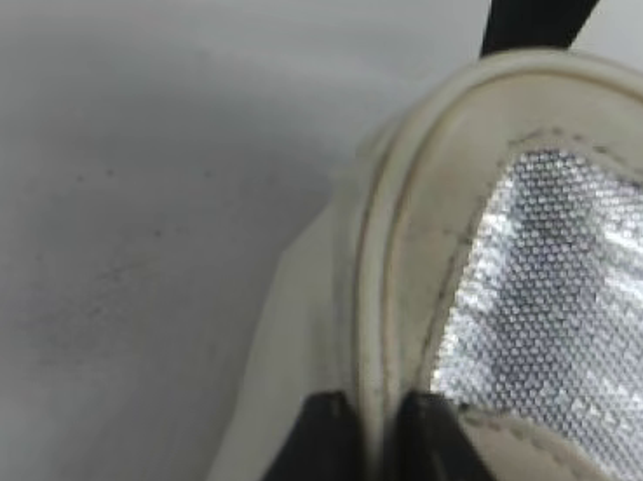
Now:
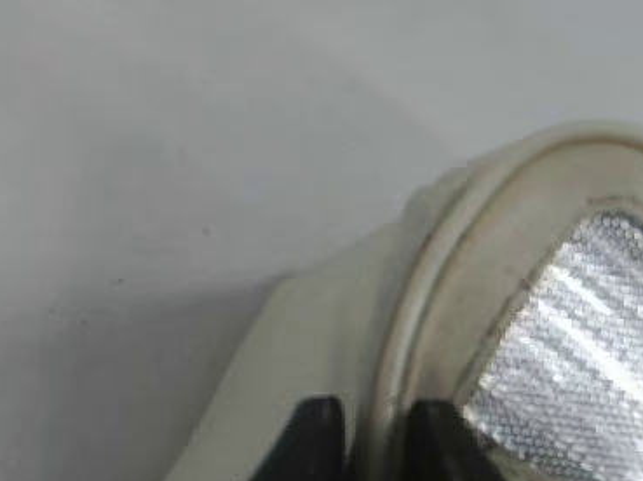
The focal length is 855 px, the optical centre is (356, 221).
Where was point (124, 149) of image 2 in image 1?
[68, 210]
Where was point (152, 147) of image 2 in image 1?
[92, 197]
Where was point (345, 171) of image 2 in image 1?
[282, 142]
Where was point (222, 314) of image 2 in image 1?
[221, 324]
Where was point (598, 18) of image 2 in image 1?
out of view
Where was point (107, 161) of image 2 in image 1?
[56, 228]
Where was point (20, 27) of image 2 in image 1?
out of view
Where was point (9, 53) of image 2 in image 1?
out of view
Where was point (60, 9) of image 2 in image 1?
out of view
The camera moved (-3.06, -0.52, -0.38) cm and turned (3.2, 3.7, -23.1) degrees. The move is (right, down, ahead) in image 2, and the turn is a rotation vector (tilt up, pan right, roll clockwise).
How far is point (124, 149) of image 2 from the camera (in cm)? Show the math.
In image 1: (68, 210)
Lens distortion: small
Without the rotation = (68, 210) rotated by (-3.2, -3.7, 23.1) degrees = (26, 131)
Disparity in x = 26 - 124 = -98 px
Pixels from centre = 26 - 356 = -330 px
Depth = (focal length × move right - pixels from centre × move ahead) / disparity = (855 × (-3.06) - (-330) × (-0.38)) / (-98) = (-2616.3 - 125.4) / (-98) = -2741.7 / (-98) = 28.0 cm
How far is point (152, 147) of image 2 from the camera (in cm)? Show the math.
In image 1: (92, 197)
Lens distortion: small
Without the rotation = (92, 197) rotated by (-3.2, -3.7, 23.1) degrees = (55, 129)
Disparity in x = 55 - 152 = -97 px
Pixels from centre = 55 - 356 = -301 px
Depth = (focal length × move right - pixels from centre × move ahead) / disparity = (855 × (-3.06) - (-301) × (-0.38)) / (-97) = (-2616.3 - 114.38) / (-97) = -2730.68 / (-97) = 28.2 cm
